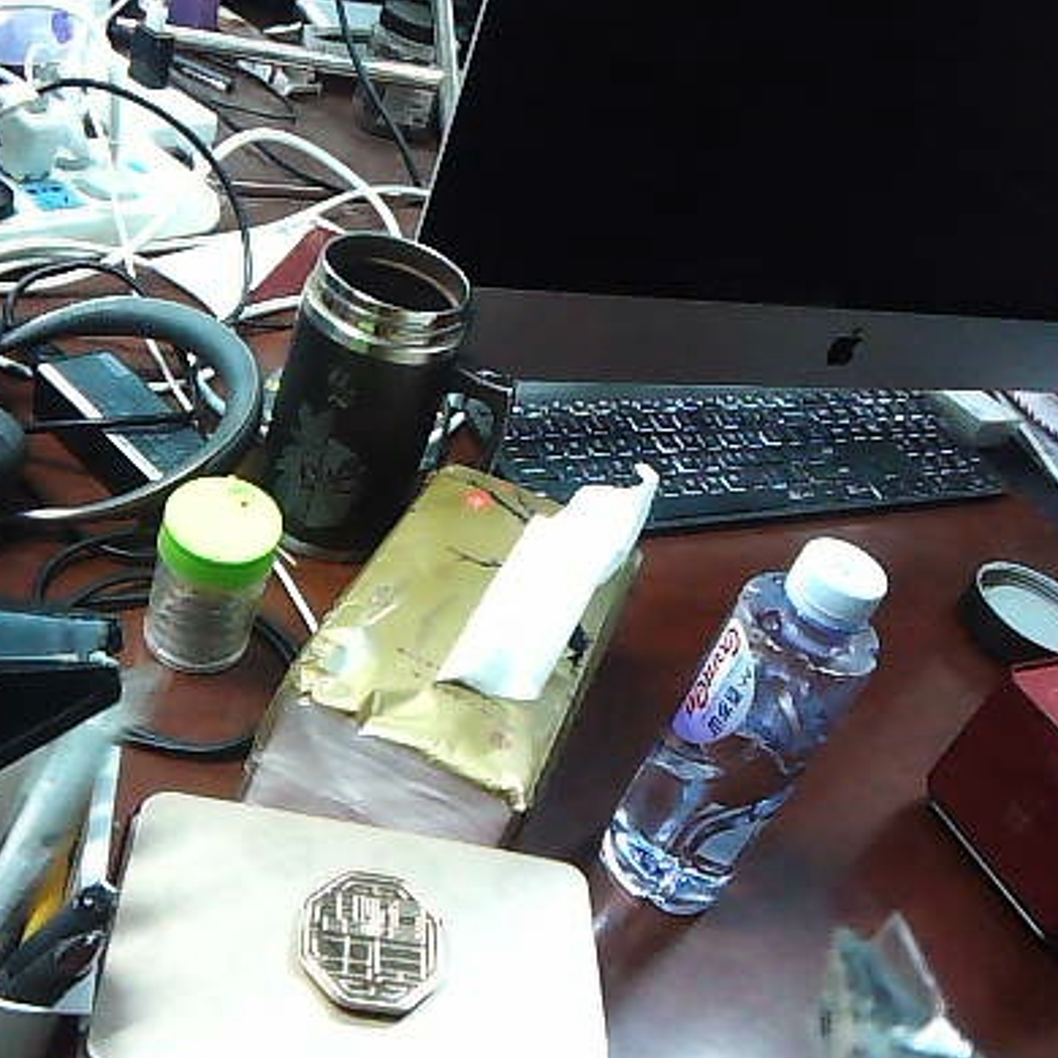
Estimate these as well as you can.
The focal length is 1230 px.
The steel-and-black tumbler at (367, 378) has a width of 3 inches.
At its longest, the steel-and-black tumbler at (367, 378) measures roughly 7 inches.
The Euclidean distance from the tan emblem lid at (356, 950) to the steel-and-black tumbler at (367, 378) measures 11 inches.
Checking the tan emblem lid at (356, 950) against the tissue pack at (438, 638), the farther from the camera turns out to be the tissue pack.
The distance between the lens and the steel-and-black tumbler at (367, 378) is 23 inches.
